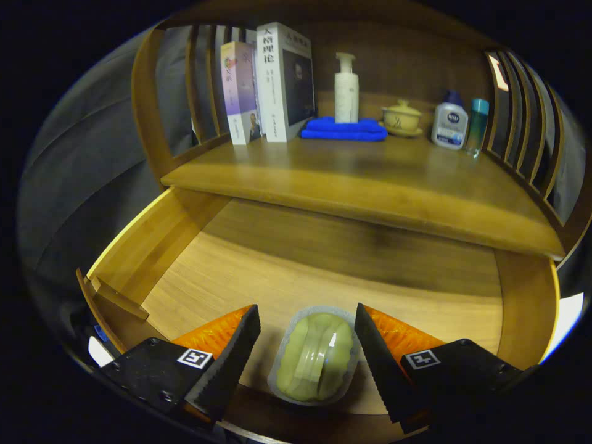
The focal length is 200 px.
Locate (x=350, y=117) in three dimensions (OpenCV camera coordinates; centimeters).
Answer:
(9.1, -21.3, 30.3)

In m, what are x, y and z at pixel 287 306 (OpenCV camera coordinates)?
(-0.011, 0.104, 0.199)

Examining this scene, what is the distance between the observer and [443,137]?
255mm

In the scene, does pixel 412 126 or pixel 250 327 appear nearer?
pixel 250 327

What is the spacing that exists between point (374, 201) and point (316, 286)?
0.13 metres

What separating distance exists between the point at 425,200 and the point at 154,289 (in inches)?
13.96

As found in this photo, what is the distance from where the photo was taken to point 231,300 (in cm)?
21.0

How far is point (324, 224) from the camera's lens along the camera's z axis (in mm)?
301

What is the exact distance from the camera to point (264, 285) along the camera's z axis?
0.22 meters

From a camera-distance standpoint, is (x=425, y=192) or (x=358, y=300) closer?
(x=425, y=192)

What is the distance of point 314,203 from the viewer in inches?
6.27

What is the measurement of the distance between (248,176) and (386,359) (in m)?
0.21

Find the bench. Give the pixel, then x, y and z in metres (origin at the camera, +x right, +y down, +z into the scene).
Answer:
[382,179], at (0.082, -0.048, 0.178)

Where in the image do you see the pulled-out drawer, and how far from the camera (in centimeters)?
(339, 265), 23.7 centimeters

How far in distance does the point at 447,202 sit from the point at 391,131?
23.7 cm

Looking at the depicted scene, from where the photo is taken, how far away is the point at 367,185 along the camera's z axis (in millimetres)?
169

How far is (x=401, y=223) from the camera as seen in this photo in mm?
134

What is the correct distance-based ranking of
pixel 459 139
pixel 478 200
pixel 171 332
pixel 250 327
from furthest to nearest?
pixel 459 139
pixel 171 332
pixel 478 200
pixel 250 327

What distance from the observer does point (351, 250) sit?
0.25 m
